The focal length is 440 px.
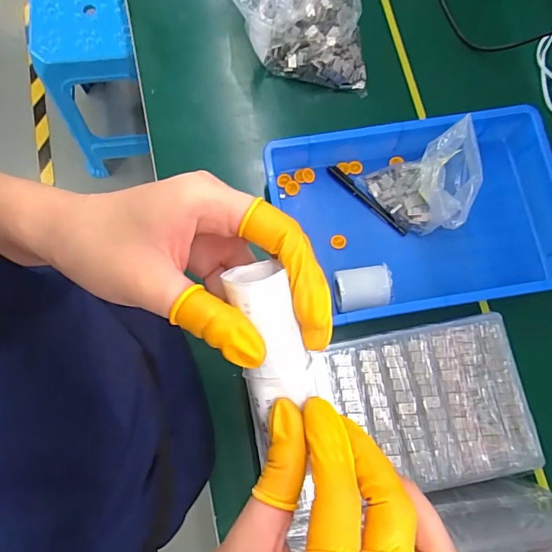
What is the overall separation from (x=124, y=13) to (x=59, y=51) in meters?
0.18

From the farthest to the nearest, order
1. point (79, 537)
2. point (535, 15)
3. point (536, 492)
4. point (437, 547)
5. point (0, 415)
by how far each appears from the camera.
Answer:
point (535, 15)
point (536, 492)
point (79, 537)
point (0, 415)
point (437, 547)

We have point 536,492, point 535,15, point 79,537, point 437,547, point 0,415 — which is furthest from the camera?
point 535,15

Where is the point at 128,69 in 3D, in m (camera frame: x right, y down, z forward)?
(-0.340, -0.474, 1.008)

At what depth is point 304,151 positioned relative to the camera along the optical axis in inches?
22.75

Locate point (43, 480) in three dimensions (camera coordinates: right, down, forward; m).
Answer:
(-0.119, 0.104, 0.225)

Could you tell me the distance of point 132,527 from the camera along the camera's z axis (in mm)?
323

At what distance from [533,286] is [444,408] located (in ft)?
0.62

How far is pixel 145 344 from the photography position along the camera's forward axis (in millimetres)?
398

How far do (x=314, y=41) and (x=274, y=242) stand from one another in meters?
0.53

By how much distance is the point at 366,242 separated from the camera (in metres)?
0.59

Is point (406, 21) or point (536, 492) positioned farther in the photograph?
point (406, 21)

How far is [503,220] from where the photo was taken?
1.981ft

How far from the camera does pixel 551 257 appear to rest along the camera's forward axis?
57.5cm

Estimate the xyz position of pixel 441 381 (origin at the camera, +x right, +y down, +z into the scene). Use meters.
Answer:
(0.180, 0.114, 0.477)

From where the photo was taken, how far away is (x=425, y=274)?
0.58m

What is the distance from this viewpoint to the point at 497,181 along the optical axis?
612mm

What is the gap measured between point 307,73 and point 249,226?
0.52 meters

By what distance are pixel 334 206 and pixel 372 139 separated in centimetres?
9.9

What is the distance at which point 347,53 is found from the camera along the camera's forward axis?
617mm

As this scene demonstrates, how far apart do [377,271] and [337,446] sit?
1.254 feet

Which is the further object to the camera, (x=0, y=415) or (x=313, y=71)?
(x=313, y=71)

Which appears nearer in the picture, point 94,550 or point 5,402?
point 5,402
